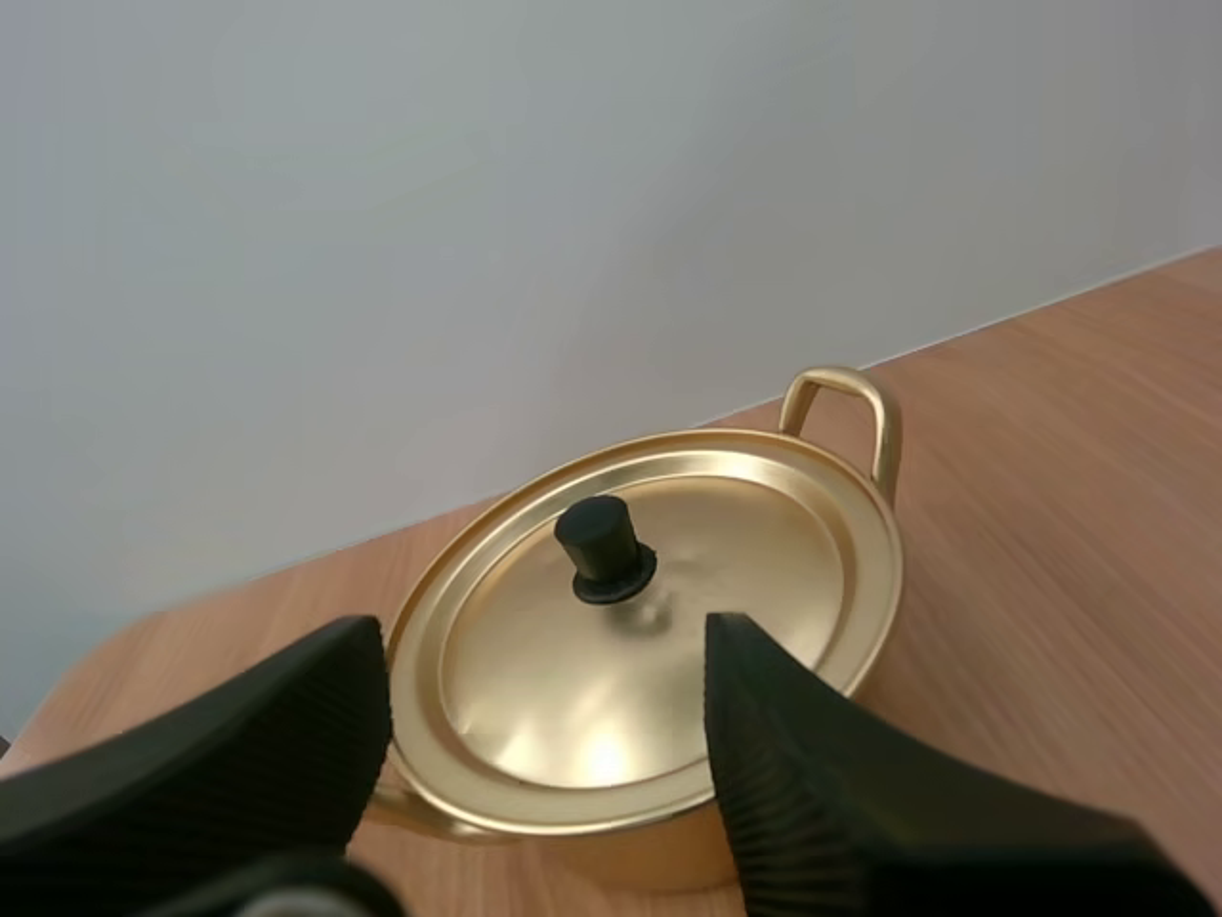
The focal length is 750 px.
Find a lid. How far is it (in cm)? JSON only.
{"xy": [548, 639], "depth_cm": 22.6}
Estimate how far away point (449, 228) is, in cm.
36.7
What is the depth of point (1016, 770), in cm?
21.8
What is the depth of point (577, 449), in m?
0.441
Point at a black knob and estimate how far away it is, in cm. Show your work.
Location: (596, 535)
Edge pixels: (588, 497), (623, 598)
Span in pixels = sqrt((623 - 588)^2 + (598 - 497)^2) = 107 px
Actual span ≈ 3.2 cm
Depth = focal length * actual span / span in pixels = 750 * 3.2 / 107 = 22.4 cm
